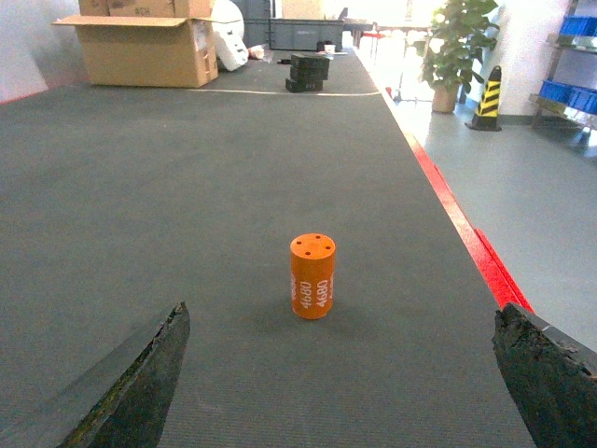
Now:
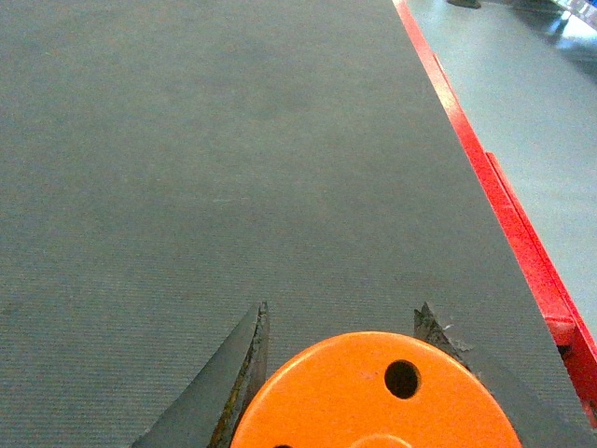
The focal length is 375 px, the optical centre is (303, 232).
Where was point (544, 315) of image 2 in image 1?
hidden
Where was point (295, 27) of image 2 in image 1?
[325, 155]
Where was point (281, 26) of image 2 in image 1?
[315, 155]
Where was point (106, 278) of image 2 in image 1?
[193, 309]
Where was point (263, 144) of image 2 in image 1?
[299, 230]
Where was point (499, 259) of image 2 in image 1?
[479, 298]
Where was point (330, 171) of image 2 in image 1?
[348, 245]
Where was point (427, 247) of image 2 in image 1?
[420, 291]
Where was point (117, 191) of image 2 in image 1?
[199, 261]
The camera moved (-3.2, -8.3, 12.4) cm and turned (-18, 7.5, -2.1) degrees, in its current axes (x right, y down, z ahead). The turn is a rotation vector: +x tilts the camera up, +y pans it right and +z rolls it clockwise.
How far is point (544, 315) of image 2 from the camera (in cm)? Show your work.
Match in image 1: hidden, so can't triangulate
Depth by eye ≈ 30.4 cm
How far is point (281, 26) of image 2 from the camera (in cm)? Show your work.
Match in image 1: (315, 155)
Lens distortion: small
With the camera's turn undone = (315, 155) rotated by (18, -7.5, 2.1) degrees = (269, 18)
Parallax in x = 269 - 281 = -12 px
Pixels from centre = 269 - 303 = -34 px
Depth = (focal length · move right - pixels from centre · move ahead) / parallax = (375 · (-3.2) - (-34) · 12.4) / (-12) = (-1200 - (-421.6)) / (-12) = -778.4 / (-12) = 64.9 cm
